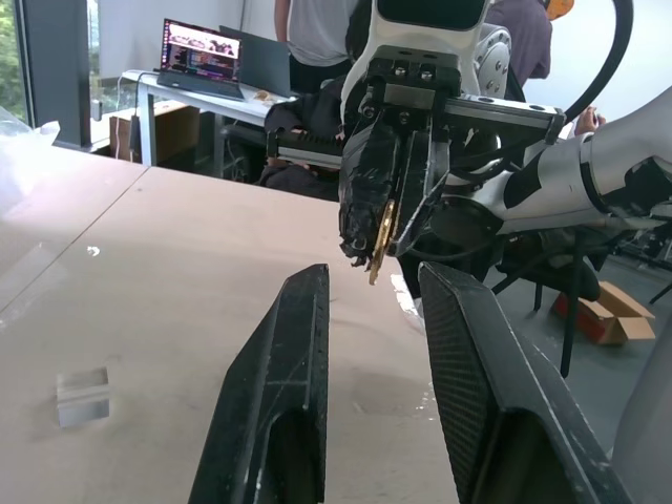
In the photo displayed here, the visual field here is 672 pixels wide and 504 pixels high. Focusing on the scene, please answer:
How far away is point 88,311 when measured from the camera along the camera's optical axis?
1.151ft

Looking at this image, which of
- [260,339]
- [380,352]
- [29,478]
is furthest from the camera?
[380,352]

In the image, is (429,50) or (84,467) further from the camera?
(84,467)

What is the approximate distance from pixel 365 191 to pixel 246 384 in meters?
0.078

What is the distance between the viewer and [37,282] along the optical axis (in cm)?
36.7

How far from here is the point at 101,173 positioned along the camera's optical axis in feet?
1.931

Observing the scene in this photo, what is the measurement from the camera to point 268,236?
0.542 m

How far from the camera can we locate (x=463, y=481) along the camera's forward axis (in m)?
0.066

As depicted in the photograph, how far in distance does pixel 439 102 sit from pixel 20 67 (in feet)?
5.380

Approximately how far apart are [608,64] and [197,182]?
1.846ft

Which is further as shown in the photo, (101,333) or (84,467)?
(101,333)

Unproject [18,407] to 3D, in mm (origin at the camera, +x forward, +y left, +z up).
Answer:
(259, 200, -98)

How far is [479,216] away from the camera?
13.59 inches

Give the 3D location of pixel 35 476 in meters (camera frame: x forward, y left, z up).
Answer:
(0.228, 0.167, -0.124)

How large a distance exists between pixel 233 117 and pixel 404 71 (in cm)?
129.7

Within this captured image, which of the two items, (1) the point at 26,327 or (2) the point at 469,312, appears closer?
(2) the point at 469,312

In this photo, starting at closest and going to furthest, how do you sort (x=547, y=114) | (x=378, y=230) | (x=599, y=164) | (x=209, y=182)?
(x=378, y=230) → (x=547, y=114) → (x=599, y=164) → (x=209, y=182)

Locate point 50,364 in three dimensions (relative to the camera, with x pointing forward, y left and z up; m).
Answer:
(0.292, 0.202, -0.079)

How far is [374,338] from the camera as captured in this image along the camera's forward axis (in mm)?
406

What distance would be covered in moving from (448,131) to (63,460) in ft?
0.908

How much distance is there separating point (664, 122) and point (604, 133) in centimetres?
3.6

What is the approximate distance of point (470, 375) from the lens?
6.4 centimetres

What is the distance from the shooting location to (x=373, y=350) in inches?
15.35
